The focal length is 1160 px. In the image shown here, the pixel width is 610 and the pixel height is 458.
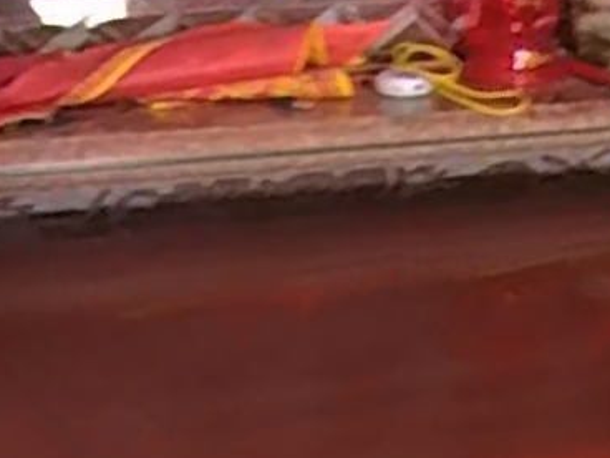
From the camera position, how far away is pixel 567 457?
1.20 m

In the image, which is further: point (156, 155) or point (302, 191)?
point (302, 191)

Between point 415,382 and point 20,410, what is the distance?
376 mm

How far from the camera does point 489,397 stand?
1.15m

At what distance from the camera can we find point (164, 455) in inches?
42.85

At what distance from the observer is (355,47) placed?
1.00m

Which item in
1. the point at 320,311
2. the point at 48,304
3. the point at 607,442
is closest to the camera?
the point at 48,304

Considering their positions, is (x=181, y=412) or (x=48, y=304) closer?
(x=48, y=304)

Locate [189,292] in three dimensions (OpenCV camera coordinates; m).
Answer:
(-0.099, 0.055, 0.998)

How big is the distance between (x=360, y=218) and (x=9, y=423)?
353 millimetres

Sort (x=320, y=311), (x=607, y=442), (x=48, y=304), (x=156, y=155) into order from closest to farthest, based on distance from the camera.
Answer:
1. (x=156, y=155)
2. (x=48, y=304)
3. (x=320, y=311)
4. (x=607, y=442)

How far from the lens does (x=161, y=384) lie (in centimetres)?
104.5

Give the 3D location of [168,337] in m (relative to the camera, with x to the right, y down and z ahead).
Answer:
(-0.120, 0.095, 1.016)

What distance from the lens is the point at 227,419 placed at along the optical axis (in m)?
1.09

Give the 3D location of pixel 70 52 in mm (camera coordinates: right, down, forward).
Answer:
(-188, -142, 925)

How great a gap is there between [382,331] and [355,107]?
25.0 centimetres

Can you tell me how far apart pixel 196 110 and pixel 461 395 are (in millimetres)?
428

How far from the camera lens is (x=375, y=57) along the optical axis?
1011mm

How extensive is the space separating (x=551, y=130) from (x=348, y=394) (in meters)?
0.35

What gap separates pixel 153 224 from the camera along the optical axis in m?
0.94

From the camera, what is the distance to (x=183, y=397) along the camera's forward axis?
1.06 metres

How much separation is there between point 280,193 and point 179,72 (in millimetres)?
139

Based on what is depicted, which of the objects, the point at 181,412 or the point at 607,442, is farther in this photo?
the point at 607,442
